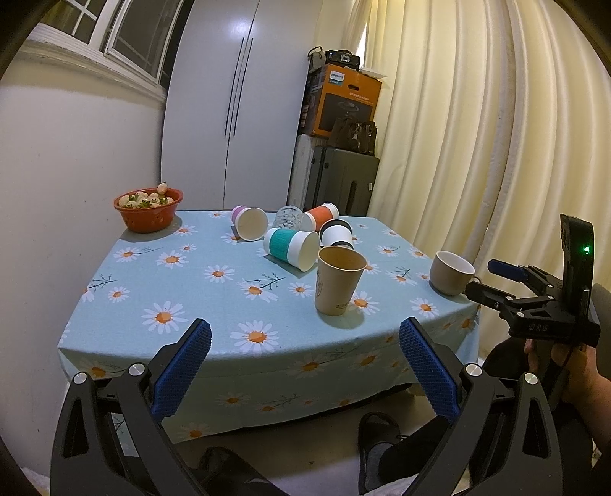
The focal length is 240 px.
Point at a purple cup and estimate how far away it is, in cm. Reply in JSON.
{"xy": [249, 222], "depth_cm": 50.1}
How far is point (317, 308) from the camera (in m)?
0.350
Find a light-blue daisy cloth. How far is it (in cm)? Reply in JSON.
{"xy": [214, 290], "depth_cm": 34.6}
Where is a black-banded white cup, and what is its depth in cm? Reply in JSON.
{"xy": [336, 234], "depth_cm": 48.4}
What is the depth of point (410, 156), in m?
1.171
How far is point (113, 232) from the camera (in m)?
0.803
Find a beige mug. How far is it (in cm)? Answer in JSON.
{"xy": [451, 273], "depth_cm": 41.2}
